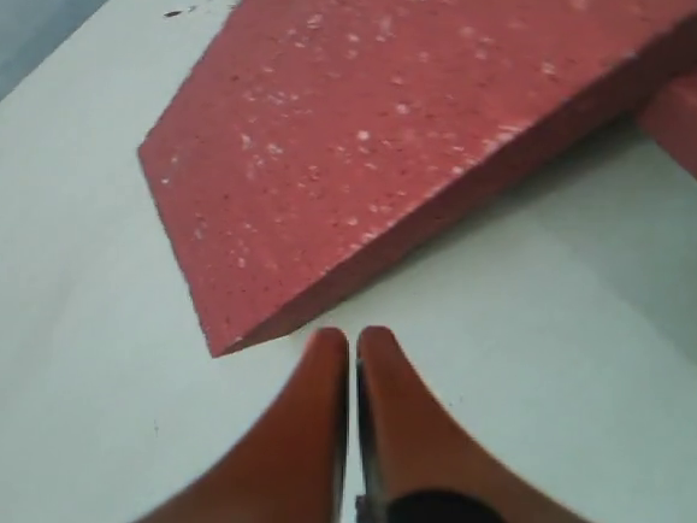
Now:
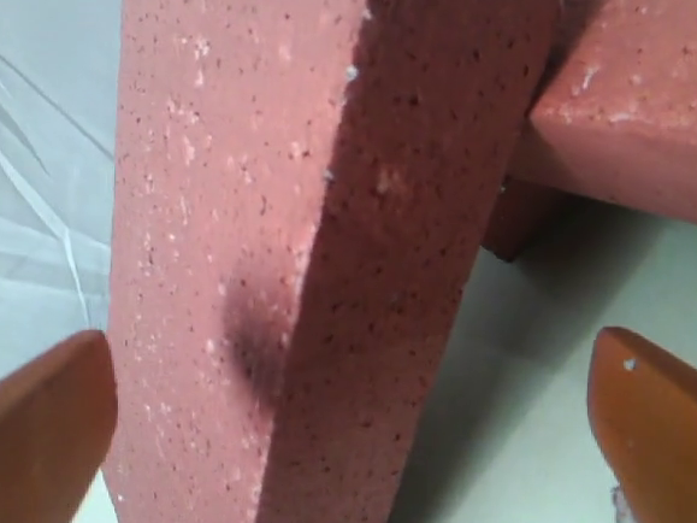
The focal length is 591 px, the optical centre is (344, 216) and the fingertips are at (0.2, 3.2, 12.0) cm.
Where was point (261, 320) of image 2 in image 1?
[437, 149]
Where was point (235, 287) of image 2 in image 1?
[418, 115]
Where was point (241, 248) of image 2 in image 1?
[443, 95]
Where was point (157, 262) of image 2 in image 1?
[323, 44]
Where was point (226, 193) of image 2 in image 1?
[448, 49]
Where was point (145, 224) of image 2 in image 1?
[317, 6]
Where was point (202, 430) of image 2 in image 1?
[320, 182]
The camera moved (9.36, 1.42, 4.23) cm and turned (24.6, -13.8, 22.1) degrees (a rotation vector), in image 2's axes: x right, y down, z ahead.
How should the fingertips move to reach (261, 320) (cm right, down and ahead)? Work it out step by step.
In image 1: (437, 149)
Lens distortion: small
With the camera's turn undone = (437, 149) rotated by (-24.6, 13.8, -22.1) degrees = (611, 344)
Parallax in x = 611 - 261 = 350 px
Pixels from centre = 611 - 344 = 267 px
Depth = (focal length * move right - pixels from centre * move ahead) / parallax = (591 * 9.36 - 267 * 4.23) / 350 = (5531.76 - 1129.41) / 350 = 4402.35 / 350 = 12.6 cm
Right of the camera = (x - centre x) * depth / focal length = (261 - 344) * 12.6 / 591 = -1.8 cm
Down from the camera = (y - centre y) * depth / focal length = (320 - 216) * 12.6 / 591 = 2.2 cm
From the fingertips = (right, down, depth) - fingertips = (-1.8, 2.2, 12.6) - (0.2, 3.2, 12.0) = (-2.0, -1.0, 0.6) cm
Is that point where the fingertips would close? maybe
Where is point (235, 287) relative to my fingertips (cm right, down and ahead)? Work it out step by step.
In image 1: (418, 115)
Lens distortion: small
With the camera's turn undone = (418, 115) rotated by (-24.6, 13.8, -22.1) degrees = (573, 318)
Parallax in x = 573 - 235 = 338 px
Pixels from centre = 573 - 344 = 229 px
Depth = (focal length * move right - pixels from centre * move ahead) / parallax = (591 * 9.36 - 229 * 4.23) / 338 = (5531.76 - 968.67) / 338 = 4563.09 / 338 = 13.5 cm
Right of the camera = (x - centre x) * depth / focal length = (235 - 344) * 13.5 / 591 = -2.5 cm
Down from the camera = (y - centre y) * depth / focal length = (287 - 216) * 13.5 / 591 = 1.6 cm
From the fingertips = (right, down, depth) - fingertips = (-2.5, 1.6, 13.5) - (0.2, 3.2, 12.0) = (-2.7, -1.6, 1.5) cm
Is that point where the fingertips would close? no
